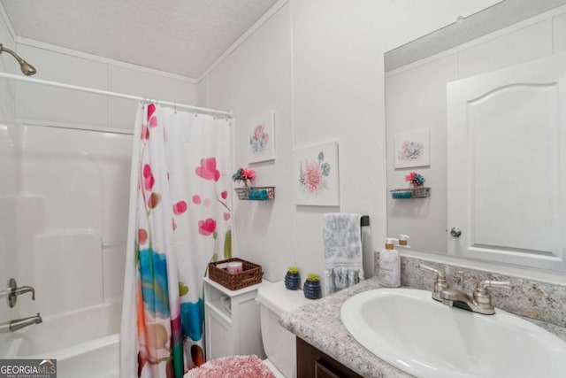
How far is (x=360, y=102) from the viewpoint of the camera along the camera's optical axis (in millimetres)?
1134

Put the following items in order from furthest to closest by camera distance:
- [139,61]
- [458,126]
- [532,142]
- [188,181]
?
[139,61] > [188,181] > [458,126] > [532,142]

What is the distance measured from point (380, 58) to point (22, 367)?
2435mm

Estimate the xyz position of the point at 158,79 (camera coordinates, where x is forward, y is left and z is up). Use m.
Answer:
(2.46, 1.21, 1.07)

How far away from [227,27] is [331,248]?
1683mm

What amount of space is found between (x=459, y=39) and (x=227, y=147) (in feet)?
5.14

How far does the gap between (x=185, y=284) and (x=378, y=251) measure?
54.2 inches

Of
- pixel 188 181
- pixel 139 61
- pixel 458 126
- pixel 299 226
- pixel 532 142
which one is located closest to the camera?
pixel 532 142

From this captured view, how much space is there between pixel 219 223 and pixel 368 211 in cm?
122

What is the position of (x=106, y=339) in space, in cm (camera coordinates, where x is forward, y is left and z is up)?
(177, 124, -106)

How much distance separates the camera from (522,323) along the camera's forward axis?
65 cm

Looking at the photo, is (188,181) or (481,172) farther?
(188,181)

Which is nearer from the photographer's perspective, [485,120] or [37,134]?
[485,120]

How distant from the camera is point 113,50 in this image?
2080 mm

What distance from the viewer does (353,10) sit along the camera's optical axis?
1.15 metres

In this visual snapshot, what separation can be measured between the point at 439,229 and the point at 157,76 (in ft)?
8.74

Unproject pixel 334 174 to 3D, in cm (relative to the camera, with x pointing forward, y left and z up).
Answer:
(124, -25, 7)

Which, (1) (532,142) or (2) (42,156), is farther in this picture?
(2) (42,156)

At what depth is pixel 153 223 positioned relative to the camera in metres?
1.65

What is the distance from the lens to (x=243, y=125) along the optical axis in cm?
194

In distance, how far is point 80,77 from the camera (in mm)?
2102

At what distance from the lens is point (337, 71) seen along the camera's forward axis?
1229mm

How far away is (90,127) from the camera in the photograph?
6.92 feet
